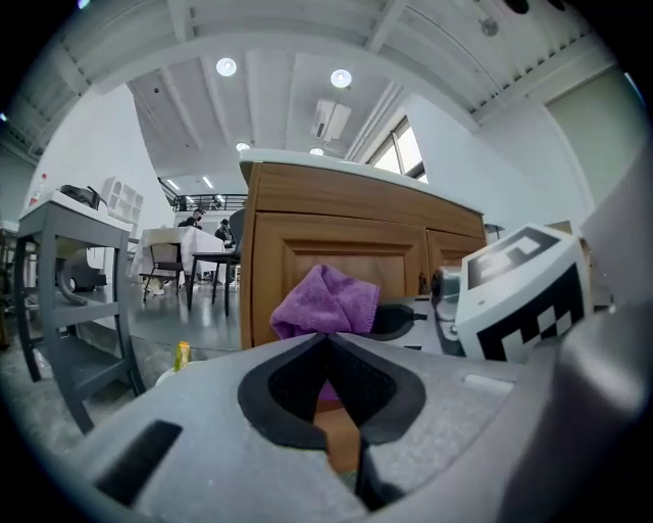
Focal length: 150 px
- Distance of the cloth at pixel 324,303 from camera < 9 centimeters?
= Nope.
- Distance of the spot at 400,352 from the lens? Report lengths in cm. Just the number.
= 7.3
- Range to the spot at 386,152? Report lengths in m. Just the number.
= 4.191
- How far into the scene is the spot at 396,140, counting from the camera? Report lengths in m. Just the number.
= 3.594
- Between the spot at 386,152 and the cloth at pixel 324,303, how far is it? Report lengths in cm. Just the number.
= 563.5
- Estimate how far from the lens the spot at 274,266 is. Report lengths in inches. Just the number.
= 7.0
